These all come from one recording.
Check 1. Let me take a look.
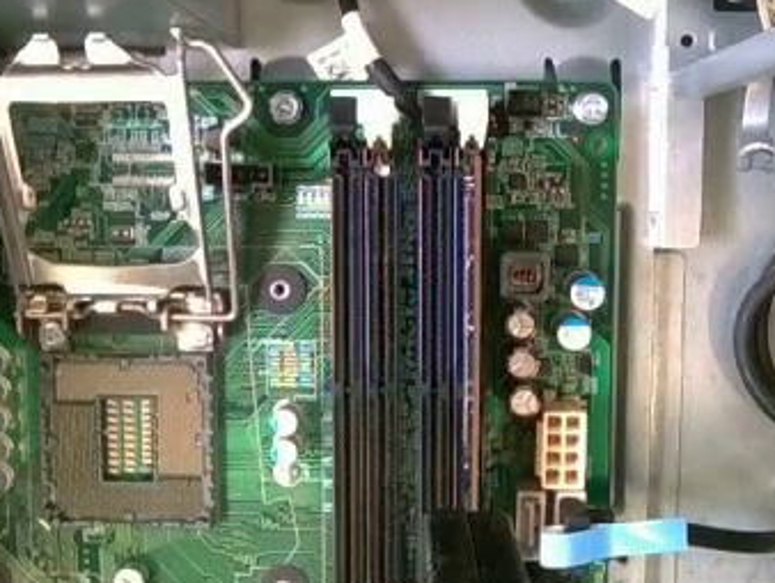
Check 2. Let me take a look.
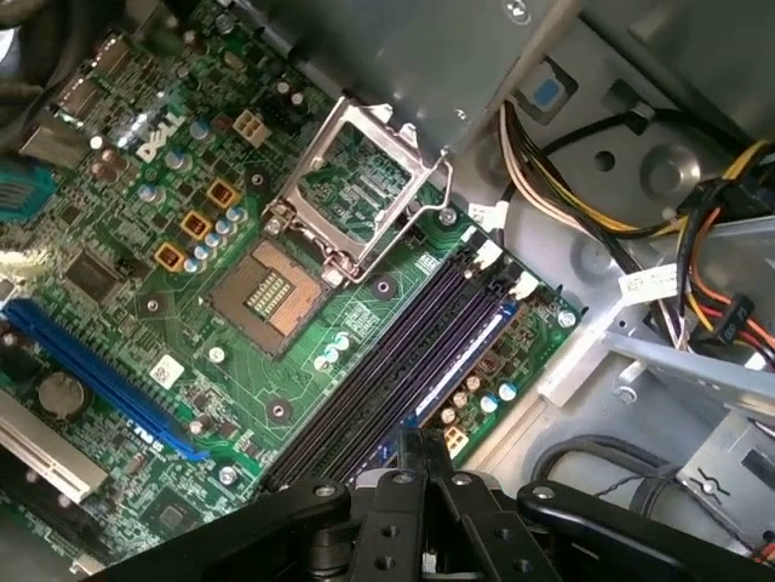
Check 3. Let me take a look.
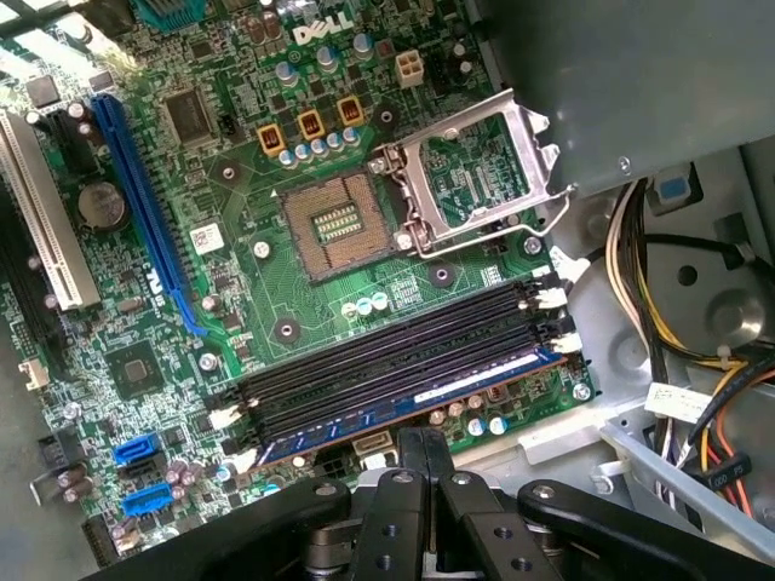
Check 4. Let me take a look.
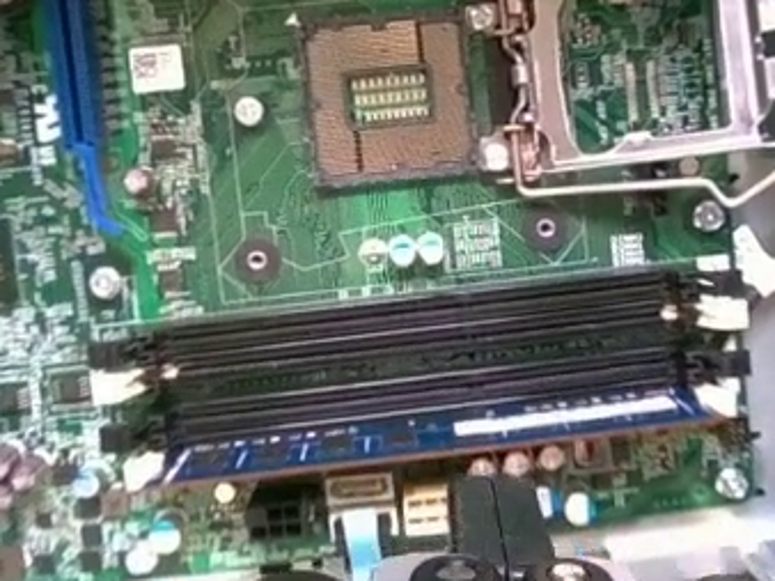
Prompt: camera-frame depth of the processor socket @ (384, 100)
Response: 0.230 meters.

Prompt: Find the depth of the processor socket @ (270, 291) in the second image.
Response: 0.217 meters.

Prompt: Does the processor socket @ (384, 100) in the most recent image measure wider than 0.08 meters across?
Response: No.

